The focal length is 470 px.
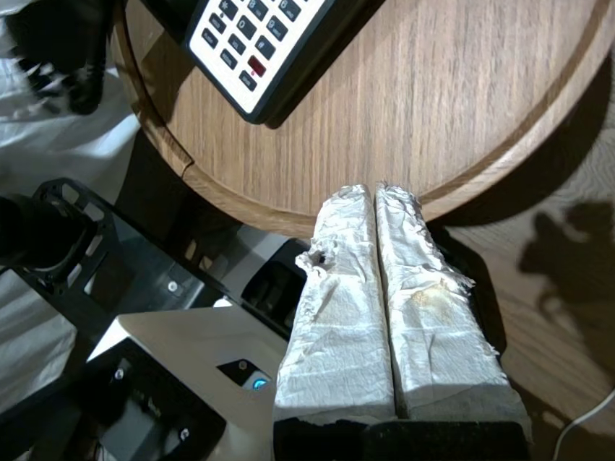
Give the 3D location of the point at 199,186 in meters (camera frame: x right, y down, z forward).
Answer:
(-0.091, -0.037, 0.395)

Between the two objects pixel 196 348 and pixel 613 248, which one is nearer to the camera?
pixel 196 348

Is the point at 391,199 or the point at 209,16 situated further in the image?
the point at 209,16

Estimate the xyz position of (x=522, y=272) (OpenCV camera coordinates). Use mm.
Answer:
(401, 78, 843)

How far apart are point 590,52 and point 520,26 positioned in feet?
0.143

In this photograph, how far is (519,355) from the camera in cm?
87.5

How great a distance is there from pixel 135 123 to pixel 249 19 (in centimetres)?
51.1

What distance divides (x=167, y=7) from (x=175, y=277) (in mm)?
327

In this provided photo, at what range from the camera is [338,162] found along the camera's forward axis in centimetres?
34.1

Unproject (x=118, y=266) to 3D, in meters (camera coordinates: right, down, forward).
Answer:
(-0.242, 0.046, 0.607)

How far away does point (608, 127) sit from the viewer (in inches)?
29.13

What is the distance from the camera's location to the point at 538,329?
2.789 feet

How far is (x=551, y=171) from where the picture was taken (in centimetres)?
79.1

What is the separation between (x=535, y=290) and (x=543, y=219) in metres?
0.135

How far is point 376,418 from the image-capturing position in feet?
0.224

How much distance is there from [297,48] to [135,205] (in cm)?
66.2

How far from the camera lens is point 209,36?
1.094 feet

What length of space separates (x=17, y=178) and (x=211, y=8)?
0.487m

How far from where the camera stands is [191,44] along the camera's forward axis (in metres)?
0.347

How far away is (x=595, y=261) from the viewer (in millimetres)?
782

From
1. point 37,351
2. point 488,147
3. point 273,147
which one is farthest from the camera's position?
point 37,351

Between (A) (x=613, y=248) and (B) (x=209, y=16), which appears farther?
(A) (x=613, y=248)

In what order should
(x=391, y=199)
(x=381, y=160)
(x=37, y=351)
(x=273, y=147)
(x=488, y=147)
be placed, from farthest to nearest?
(x=37, y=351), (x=273, y=147), (x=381, y=160), (x=488, y=147), (x=391, y=199)
